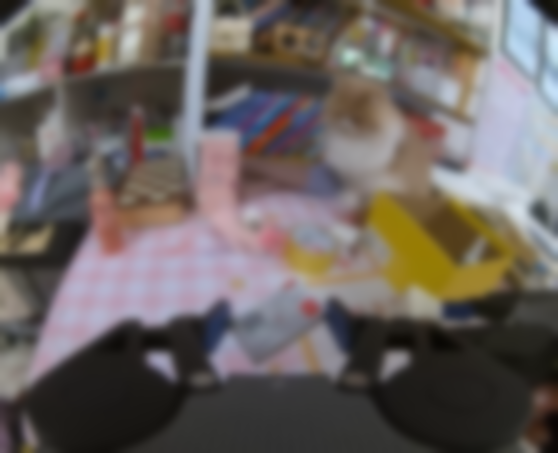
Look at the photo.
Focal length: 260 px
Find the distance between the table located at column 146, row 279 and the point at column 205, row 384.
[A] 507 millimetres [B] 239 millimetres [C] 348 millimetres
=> C
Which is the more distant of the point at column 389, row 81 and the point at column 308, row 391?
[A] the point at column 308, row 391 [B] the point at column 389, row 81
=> B
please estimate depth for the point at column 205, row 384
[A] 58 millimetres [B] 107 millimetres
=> A
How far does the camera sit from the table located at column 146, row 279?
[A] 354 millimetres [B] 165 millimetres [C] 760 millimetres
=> A
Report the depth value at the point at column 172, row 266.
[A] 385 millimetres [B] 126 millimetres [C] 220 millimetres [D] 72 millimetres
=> A
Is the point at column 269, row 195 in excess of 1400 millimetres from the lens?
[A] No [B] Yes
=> A
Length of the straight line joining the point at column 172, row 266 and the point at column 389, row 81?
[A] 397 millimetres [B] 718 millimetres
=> B
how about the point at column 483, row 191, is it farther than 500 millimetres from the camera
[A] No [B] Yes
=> B
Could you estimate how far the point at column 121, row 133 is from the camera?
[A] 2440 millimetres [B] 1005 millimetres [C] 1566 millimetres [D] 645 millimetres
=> D
